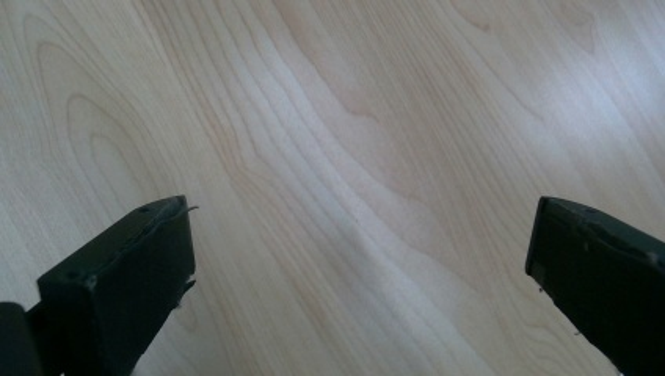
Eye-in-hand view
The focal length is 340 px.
quick q: the point at (454, 146) farther from cam than the point at (276, 310)? Return JSON.
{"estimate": true}
How far is the point at (27, 229) from me, looking through this camera in meters? Return JSON.
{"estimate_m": 0.150}
distance camera the point at (590, 47)
Give it in meters. Return JSON.
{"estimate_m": 0.223}
